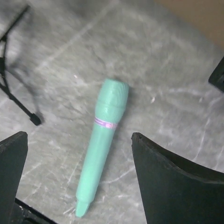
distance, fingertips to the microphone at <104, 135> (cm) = 15.9
